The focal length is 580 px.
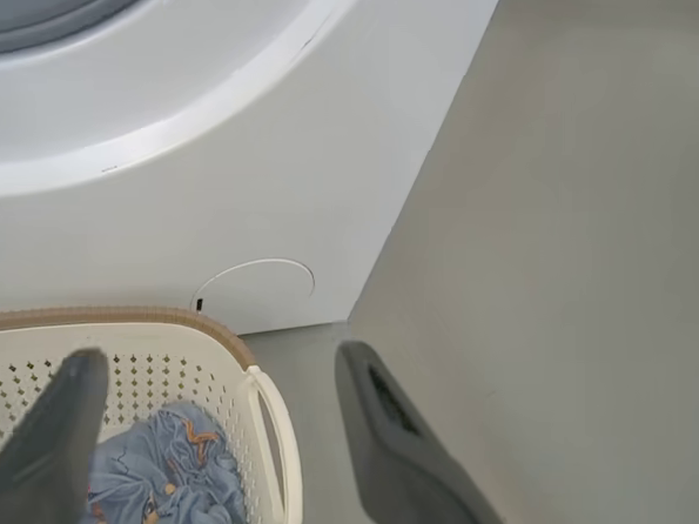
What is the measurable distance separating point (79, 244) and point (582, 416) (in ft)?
1.57

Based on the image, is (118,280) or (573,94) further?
(573,94)

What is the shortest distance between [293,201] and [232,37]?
130 mm

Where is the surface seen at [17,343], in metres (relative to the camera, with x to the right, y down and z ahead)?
(-0.225, 0.057, 0.364)

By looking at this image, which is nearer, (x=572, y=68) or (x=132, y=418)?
(x=132, y=418)

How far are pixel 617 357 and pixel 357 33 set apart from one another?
1.583 feet

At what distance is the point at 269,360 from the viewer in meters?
0.53

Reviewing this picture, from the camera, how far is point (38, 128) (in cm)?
29.9

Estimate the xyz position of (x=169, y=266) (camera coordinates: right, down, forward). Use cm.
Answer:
(-13.1, 0.4, 41.3)

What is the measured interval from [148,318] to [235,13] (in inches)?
8.22

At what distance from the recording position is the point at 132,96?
12.05 inches

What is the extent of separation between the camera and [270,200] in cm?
39.3

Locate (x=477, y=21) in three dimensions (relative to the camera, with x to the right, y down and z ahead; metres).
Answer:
(0.069, -0.132, 0.336)

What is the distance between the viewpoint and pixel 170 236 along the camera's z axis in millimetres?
387

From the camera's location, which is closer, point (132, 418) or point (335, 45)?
point (335, 45)

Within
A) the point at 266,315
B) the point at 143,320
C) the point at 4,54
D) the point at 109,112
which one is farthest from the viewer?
the point at 266,315

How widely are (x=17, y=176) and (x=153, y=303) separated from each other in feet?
0.53

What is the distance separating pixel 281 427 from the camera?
0.34m

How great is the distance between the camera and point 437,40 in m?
0.34

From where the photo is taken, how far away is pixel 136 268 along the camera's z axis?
402 millimetres

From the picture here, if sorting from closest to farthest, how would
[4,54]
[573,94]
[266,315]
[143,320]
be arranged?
[4,54]
[143,320]
[266,315]
[573,94]

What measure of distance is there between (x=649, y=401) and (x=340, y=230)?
378 mm

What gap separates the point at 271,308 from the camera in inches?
20.09
